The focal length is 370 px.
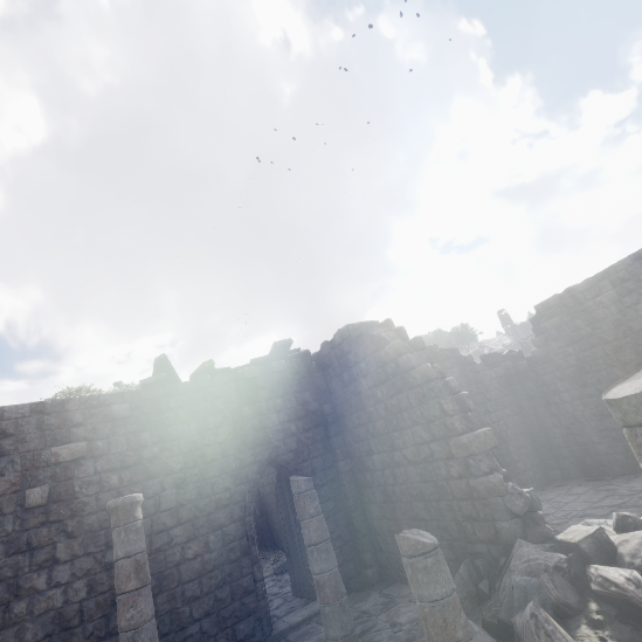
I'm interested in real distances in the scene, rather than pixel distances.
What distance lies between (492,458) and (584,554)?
6.63 feet

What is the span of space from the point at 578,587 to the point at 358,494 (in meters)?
6.32

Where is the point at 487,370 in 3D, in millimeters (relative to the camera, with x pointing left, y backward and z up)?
(-7389, -16893, -2234)

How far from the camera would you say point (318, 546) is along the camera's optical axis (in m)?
7.80

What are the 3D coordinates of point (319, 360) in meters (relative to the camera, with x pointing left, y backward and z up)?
(0.06, -13.06, -1.42)

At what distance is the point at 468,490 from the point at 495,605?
1887 mm

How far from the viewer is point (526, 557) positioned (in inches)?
253

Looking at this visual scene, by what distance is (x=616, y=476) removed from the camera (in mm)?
13796

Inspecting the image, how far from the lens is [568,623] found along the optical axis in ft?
17.7

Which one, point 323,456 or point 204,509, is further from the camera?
point 323,456

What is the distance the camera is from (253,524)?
1035 centimetres

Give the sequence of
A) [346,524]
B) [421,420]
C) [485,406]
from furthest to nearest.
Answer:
[485,406] → [346,524] → [421,420]

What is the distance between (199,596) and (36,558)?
12.0 ft

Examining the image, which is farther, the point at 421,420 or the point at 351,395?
the point at 351,395

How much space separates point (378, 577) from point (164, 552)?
19.0 feet

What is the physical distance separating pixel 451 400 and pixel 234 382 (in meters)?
6.53

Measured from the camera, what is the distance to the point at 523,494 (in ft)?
23.5

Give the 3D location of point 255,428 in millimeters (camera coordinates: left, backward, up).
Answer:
(1997, -11364, -3286)

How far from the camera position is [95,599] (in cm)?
820

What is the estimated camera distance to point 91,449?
934 centimetres

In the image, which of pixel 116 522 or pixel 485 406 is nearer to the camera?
pixel 116 522

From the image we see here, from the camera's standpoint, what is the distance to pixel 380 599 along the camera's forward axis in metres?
9.54

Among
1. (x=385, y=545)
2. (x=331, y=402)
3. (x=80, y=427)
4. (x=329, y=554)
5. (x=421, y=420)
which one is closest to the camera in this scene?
(x=329, y=554)
